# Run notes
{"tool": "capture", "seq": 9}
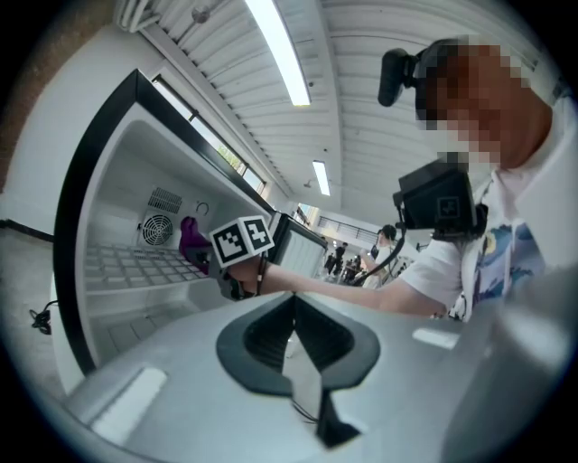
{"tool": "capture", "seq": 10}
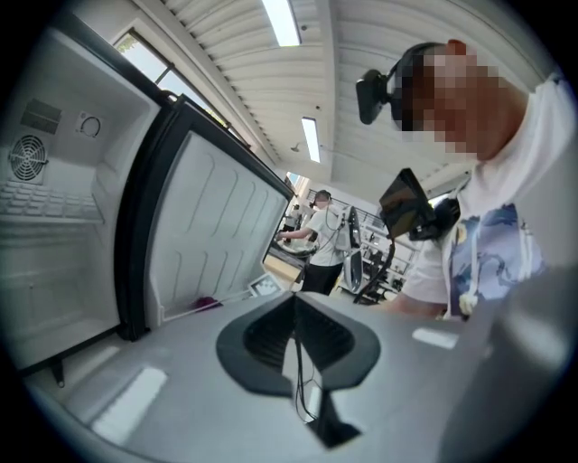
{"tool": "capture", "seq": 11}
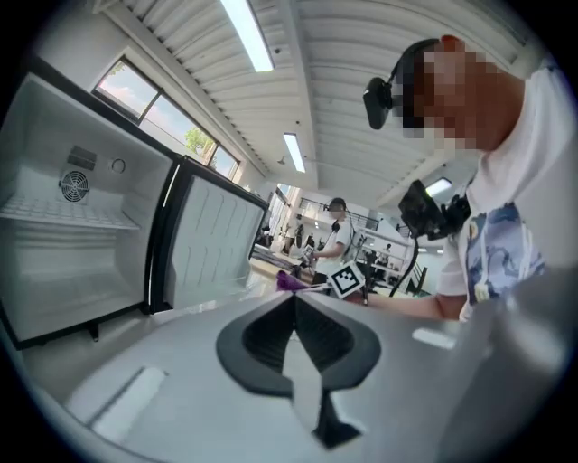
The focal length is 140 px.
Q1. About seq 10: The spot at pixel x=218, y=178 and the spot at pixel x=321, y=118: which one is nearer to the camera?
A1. The spot at pixel x=218, y=178.

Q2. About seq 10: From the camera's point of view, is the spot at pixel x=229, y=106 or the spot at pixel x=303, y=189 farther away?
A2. The spot at pixel x=303, y=189.

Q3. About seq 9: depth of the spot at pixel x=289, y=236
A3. Roughly 39.0 centimeters.

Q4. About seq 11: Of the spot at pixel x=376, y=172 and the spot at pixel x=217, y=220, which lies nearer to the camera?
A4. The spot at pixel x=217, y=220.

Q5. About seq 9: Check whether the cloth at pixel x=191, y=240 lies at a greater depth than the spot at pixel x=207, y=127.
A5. No.

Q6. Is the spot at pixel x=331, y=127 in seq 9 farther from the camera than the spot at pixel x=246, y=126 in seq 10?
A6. No.

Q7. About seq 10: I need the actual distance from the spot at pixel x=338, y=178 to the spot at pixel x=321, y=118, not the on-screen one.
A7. Roughly 200.5 centimeters.

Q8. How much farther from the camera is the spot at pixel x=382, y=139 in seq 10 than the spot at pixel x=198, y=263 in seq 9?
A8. 133.0 centimeters.

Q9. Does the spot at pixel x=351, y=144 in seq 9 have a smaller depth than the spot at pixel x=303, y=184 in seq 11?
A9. Yes.

